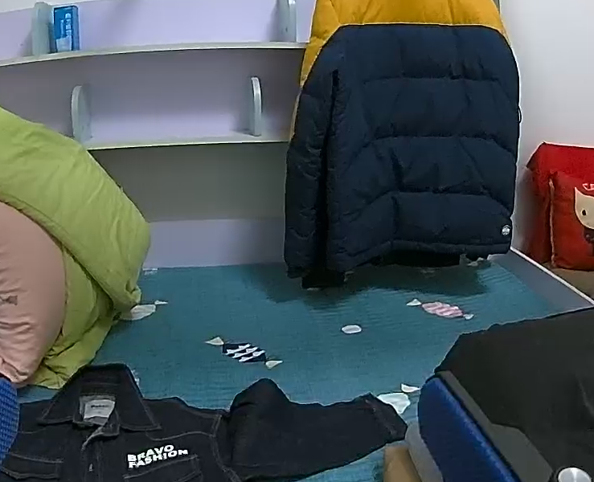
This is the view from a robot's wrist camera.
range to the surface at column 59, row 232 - 828 millimeters
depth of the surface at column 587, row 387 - 438 millimeters
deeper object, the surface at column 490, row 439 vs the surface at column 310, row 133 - the surface at column 310, row 133
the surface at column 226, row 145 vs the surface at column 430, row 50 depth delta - 306 millimeters
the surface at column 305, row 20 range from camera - 1153 millimeters
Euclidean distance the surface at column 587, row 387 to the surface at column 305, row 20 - 1033 millimeters
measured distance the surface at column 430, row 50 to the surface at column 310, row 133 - 333 millimeters
